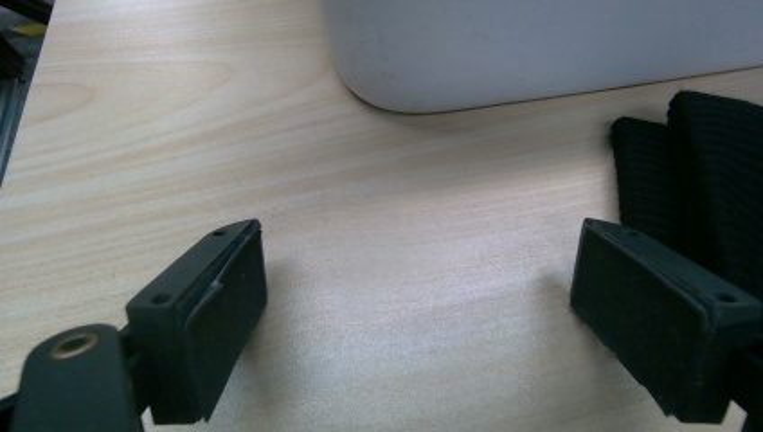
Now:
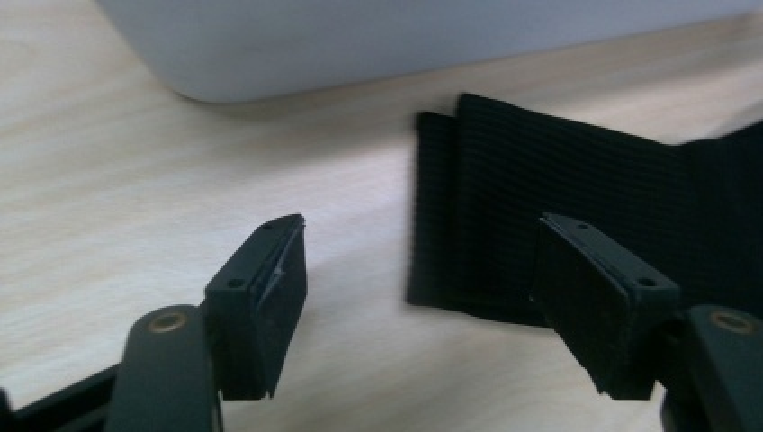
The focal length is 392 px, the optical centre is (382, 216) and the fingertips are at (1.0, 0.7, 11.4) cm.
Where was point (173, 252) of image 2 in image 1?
[360, 267]
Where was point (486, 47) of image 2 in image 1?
[704, 58]
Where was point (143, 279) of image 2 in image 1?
[326, 296]
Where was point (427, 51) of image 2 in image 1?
[641, 55]
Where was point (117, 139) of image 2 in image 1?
[304, 146]
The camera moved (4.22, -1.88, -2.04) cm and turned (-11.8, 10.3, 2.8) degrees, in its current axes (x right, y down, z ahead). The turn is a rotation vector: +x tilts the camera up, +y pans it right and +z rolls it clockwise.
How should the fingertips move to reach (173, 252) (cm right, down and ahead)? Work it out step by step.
Match in image 1: (360, 267)
Lens distortion: small
Without the rotation = (360, 267) rotated by (11.8, -10.3, -2.8) degrees = (289, 189)
Parallax in x = 289 - 173 = 116 px
Pixels from centre = 289 - 382 = -93 px
Depth = (focal length * move right - pixels from centre * move ahead) / parallax = (392 * 4.22 - (-93) * (-2.04)) / 116 = (1654.24 - 189.72) / 116 = 1464.52 / 116 = 12.6 cm
Right of the camera = (x - centre x) * depth / focal length = (173 - 382) * 12.6 / 392 = -6.7 cm
Down from the camera = (y - centre y) * depth / focal length = (252 - 216) * 12.6 / 392 = 1.2 cm
From the fingertips = (right, down, depth) - fingertips = (-6.7, 1.2, 12.6) - (1.0, 0.7, 11.4) = (-7.7, 0.5, 1.2) cm
Between the fingers? no
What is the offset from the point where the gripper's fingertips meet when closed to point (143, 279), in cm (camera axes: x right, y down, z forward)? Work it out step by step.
Match in image 1: (326, 296)
Lens distortion: small
Without the rotation = (326, 296) rotated by (11.8, -10.3, -2.8) degrees = (255, 220)
Parallax in x = 255 - 143 = 112 px
Pixels from centre = 255 - 382 = -127 px
Depth = (focal length * move right - pixels from centre * move ahead) / parallax = (392 * 4.22 - (-127) * (-2.04)) / 112 = (1654.24 - 259.08) / 112 = 1395.16 / 112 = 12.5 cm
Right of the camera = (x - centre x) * depth / focal length = (143 - 382) * 12.5 / 392 = -7.6 cm
Down from the camera = (y - centre y) * depth / focal length = (279 - 216) * 12.5 / 392 = 2.0 cm
From the fingertips = (right, down, depth) - fingertips = (-7.6, 2.0, 12.5) - (1.0, 0.7, 11.4) = (-8.6, 1.3, 1.1) cm
Between the fingers? no
